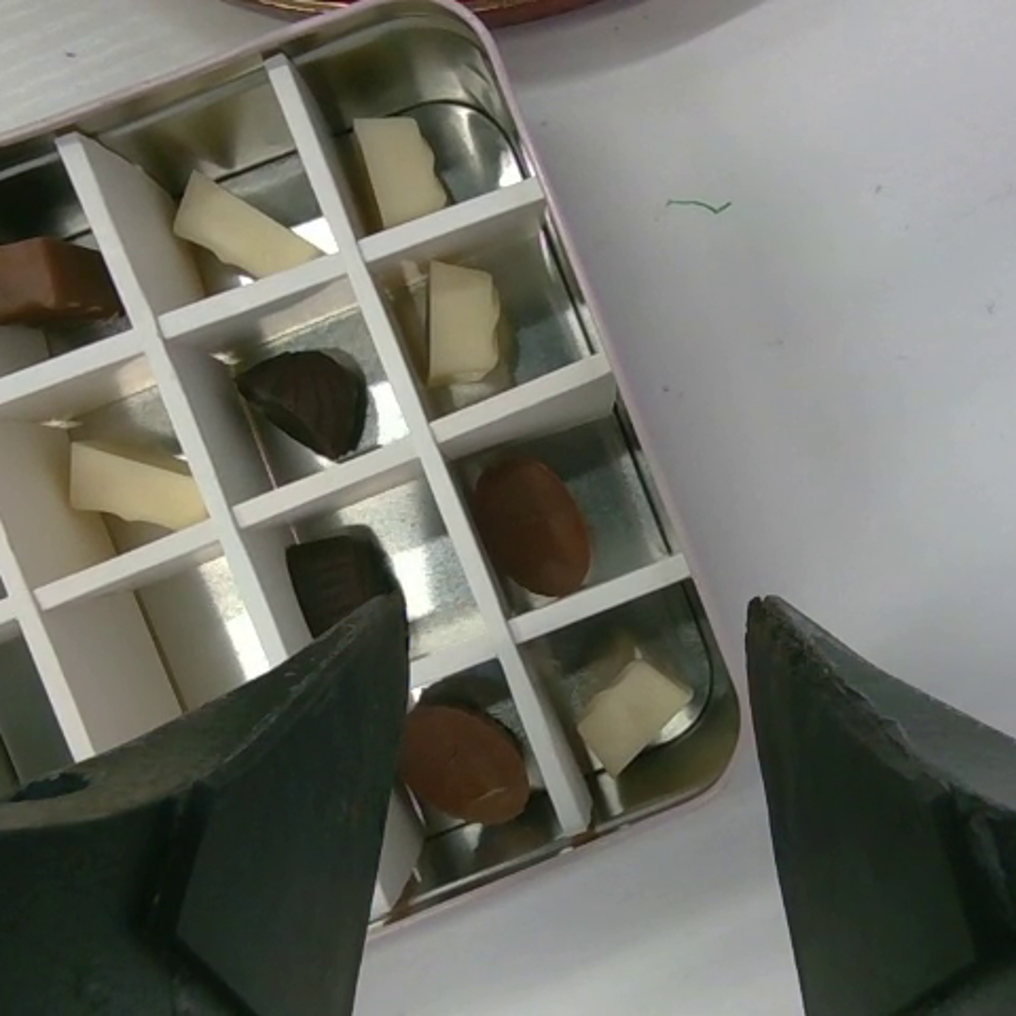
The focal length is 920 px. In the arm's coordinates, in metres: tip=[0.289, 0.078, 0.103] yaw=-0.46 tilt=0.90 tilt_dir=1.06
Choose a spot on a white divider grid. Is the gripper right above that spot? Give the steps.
White divider grid: pixel (5, 386)
Where the gripper would land: (566, 594)
Offset right in the image ≈ -0.117 m
Offset up in the image ≈ 0.044 m
Image right, in the arm's axes = (cos(yaw), sin(yaw)) = (cos(-0.46), sin(-0.46)) = (0.896, -0.444)
Image up, in the arm's axes = (-sin(yaw), cos(yaw)) = (0.444, 0.896)
Move = offset right × image right + offset up × image up = -0.117 × (0.896, -0.444) + 0.044 × (0.444, 0.896) = (-0.085, 0.091) m
Target = tip + move = (0.289, 0.078) + (-0.085, 0.091) = (0.204, 0.169) m
Length of the move = √((-0.085)² + 0.091²) = 0.125 m
Lined up (within 0.02 m)? 0.125 ≥ 0.02, so no
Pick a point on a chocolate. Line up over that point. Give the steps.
Chocolate: pixel (37, 280)
Where the gripper would land: (566, 594)
Offset right in the image ≈ -0.116 m
Offset up in the image ≈ 0.068 m
Image right, in the arm's axes = (cos(yaw), sin(yaw)) = (cos(-0.46), sin(-0.46)) = (0.896, -0.444)
Image up, in the arm's axes = (-sin(yaw), cos(yaw)) = (0.444, 0.896)
Move = offset right × image right + offset up × image up = -0.116 × (0.896, -0.444) + 0.068 × (0.444, 0.896) = (-0.074, 0.112) m
Target = tip + move = (0.289, 0.078) + (-0.074, 0.112) = (0.215, 0.190) m
Length of the move = √((-0.074)² + 0.112²) = 0.134 m
Lined up before moving (within 0.02 m)? 0.134 ≥ 0.02, so no
